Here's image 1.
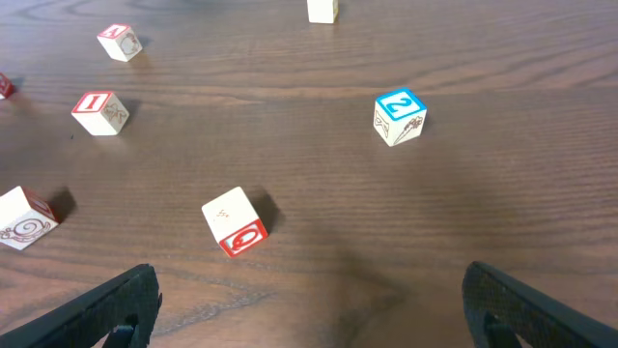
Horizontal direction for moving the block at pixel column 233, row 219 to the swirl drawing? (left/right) Left.
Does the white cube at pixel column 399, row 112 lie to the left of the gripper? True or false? False.
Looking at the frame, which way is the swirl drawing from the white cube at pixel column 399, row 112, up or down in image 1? Down.
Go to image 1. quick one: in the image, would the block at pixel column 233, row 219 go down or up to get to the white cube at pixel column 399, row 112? Up.
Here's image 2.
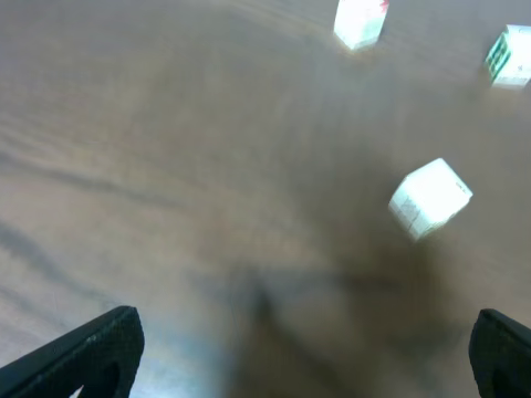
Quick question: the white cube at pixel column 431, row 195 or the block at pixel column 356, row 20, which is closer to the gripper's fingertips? The white cube.
